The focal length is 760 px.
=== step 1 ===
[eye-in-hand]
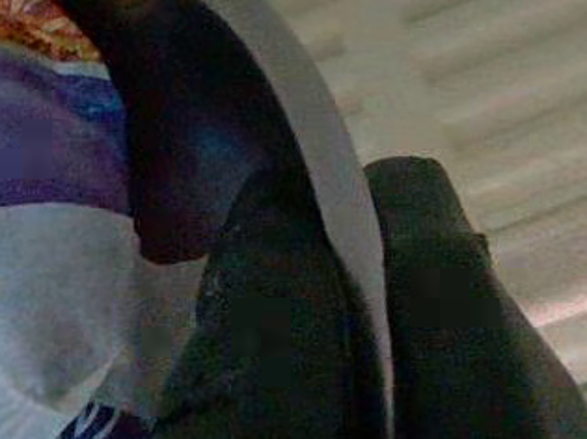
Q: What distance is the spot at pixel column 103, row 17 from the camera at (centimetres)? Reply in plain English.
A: It's about 13.0 centimeters away.
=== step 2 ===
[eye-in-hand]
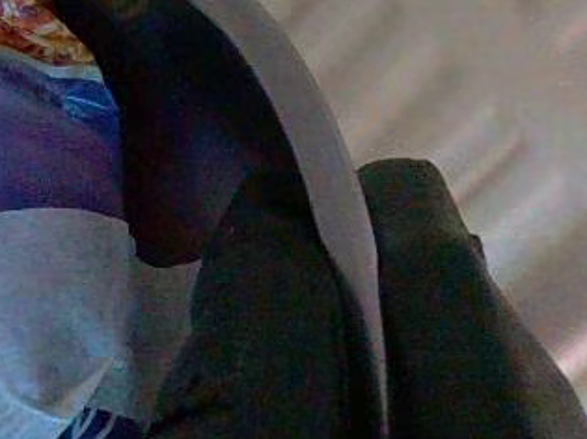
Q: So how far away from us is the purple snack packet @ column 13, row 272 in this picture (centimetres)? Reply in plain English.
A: About 9.0 centimeters.
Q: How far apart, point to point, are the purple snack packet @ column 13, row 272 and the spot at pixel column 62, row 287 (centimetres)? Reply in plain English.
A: It's about 0.6 centimeters.
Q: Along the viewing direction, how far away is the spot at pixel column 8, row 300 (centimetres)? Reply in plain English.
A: Looks like 8.8 centimeters.
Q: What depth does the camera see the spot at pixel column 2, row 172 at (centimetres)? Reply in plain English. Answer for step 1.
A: It's about 10.2 centimeters away.
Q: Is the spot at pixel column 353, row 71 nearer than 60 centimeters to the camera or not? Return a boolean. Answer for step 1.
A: true
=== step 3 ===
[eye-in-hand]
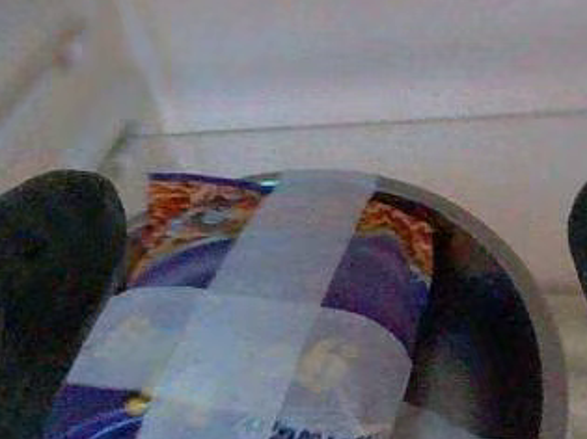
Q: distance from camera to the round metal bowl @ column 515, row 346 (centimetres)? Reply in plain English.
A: Somewhere near 18.6 centimeters.
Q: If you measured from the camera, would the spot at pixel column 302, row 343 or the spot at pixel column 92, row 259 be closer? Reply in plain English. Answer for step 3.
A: The spot at pixel column 92, row 259.
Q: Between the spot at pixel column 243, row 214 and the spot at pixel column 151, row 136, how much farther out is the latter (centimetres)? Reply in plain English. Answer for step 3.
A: 11.4 centimeters farther.
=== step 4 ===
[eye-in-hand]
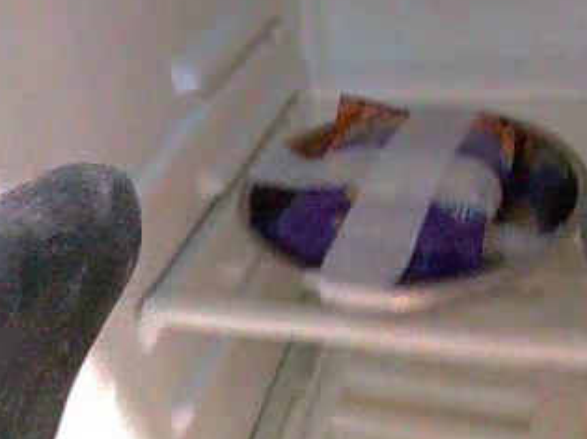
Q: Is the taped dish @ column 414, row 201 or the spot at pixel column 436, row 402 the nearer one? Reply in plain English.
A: That would be the taped dish @ column 414, row 201.
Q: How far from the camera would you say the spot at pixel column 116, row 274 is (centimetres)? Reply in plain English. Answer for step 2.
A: It's 9.6 centimeters away.
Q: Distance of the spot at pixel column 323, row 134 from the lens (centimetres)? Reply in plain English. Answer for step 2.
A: The camera is 7.9 centimeters from the spot at pixel column 323, row 134.
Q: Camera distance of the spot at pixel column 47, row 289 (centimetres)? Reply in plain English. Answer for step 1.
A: About 9.3 centimeters from the camera.
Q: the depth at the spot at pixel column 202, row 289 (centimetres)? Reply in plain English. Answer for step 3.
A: Maybe 20.2 centimeters.
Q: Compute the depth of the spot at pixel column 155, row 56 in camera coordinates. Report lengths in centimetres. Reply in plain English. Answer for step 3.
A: That's 31.5 centimeters.
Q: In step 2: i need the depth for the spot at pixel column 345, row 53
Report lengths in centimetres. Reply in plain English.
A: I'd estimate 26.8 centimeters.
